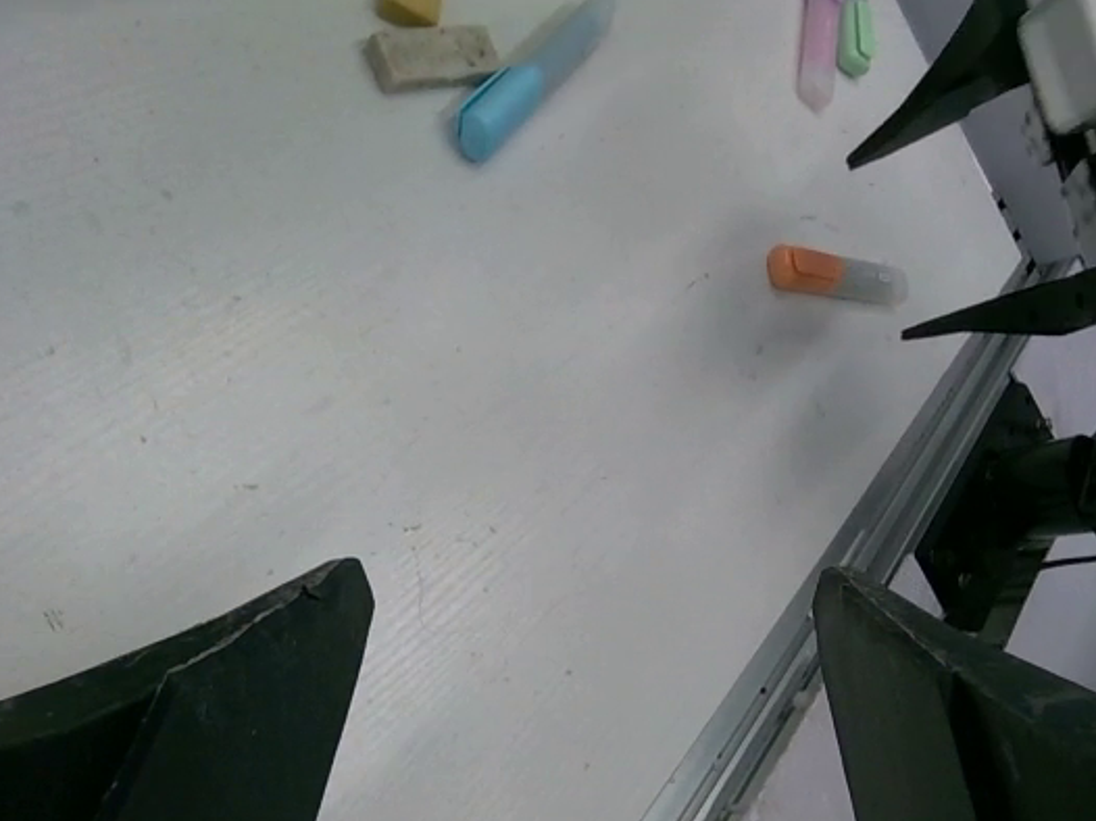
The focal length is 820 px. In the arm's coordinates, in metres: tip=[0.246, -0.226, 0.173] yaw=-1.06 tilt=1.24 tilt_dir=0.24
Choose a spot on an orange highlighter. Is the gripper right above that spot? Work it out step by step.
Orange highlighter: at (796, 269)
Where the gripper would land: (310, 640)
Error right in the picture ≈ 0.229 m
Error up in the picture ≈ 0.206 m
Picture right, in the arm's axes = (cos(yaw), sin(yaw)) = (cos(-1.06), sin(-1.06)) = (0.489, -0.872)
Picture up, in the arm's axes = (-sin(yaw), cos(yaw)) = (0.872, 0.489)
Move = error right × picture right + error up × picture up = 0.229 × (0.489, -0.872) + 0.206 × (0.872, 0.489) = (0.292, -0.099) m
New position = tip + move = (0.246, -0.226) + (0.292, -0.099) = (0.538, -0.325) m
Length of the move = √(0.292² + (-0.099)²) = 0.308 m
Lined up (within 0.02 m)? 0.308 ≥ 0.02, so no
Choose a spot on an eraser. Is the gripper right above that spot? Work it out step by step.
Eraser: at (421, 57)
Where the gripper would land: (310, 640)
Error right in the picture ≈ 0.014 m
Error up in the picture ≈ 0.226 m
Picture right, in the arm's axes = (cos(yaw), sin(yaw)) = (cos(-1.06), sin(-1.06)) = (0.489, -0.872)
Picture up, in the arm's axes = (-sin(yaw), cos(yaw)) = (0.872, 0.489)
Move = error right × picture right + error up × picture up = 0.014 × (0.489, -0.872) + 0.226 × (0.872, 0.489) = (0.204, 0.098) m
New position = tip + move = (0.246, -0.226) + (0.204, 0.098) = (0.450, -0.128) m
Length of the move = √(0.204² + 0.098²) = 0.226 m
Lined up (within 0.02 m)? 0.226 ≥ 0.02, so no
